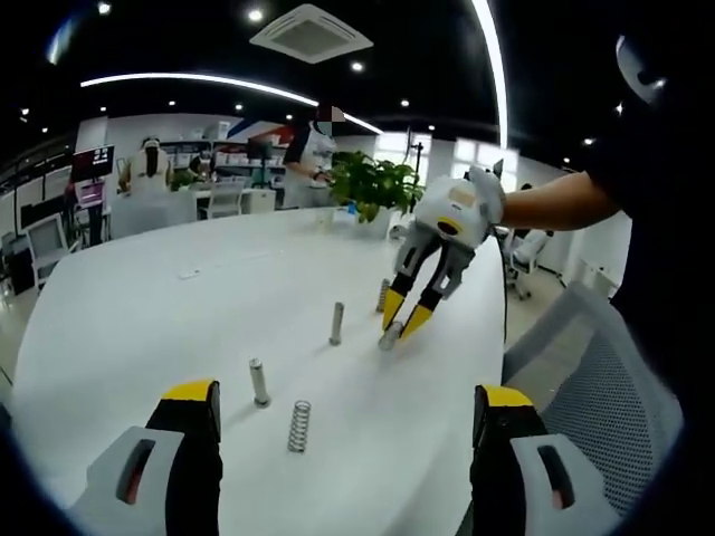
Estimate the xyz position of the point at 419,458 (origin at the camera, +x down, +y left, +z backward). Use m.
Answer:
(0.160, -0.059, -0.158)

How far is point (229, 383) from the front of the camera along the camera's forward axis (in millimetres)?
210

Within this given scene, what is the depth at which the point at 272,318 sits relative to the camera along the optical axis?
33.7cm

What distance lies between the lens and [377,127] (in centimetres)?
484.3

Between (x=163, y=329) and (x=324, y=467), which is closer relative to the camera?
(x=324, y=467)

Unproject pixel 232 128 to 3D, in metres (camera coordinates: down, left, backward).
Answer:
(-3.302, 2.662, -3.998)

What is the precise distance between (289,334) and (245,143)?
5569 mm

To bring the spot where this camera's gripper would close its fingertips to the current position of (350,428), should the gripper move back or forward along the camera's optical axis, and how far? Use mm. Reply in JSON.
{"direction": "forward", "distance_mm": 72}

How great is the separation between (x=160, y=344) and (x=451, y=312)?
0.484 meters

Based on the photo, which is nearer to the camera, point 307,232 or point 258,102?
point 307,232

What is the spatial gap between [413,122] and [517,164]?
2.392 m

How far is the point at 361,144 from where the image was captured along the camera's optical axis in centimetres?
522.5

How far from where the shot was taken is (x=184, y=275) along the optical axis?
0.421m

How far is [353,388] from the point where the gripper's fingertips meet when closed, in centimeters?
13.5

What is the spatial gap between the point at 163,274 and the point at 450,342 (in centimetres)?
59.3

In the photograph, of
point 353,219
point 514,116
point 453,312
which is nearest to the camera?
point 453,312

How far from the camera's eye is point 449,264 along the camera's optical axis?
252 mm

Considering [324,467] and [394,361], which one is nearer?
[324,467]

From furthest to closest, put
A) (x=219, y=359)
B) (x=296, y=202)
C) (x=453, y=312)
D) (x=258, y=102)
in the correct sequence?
(x=258, y=102) > (x=296, y=202) > (x=453, y=312) > (x=219, y=359)

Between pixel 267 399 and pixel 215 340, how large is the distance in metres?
0.127

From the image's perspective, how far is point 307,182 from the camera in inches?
56.71

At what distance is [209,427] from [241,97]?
580.9 centimetres

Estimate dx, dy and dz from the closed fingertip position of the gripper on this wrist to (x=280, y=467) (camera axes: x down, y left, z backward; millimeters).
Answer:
(95, 61, -23)

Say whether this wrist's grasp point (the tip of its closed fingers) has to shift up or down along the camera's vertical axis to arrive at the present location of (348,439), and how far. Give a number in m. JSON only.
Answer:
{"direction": "down", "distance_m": 0.086}

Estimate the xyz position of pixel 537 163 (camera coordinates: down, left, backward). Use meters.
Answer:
(-2.336, -3.798, -3.301)

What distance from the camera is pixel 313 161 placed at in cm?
135.3

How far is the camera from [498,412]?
2.70 inches
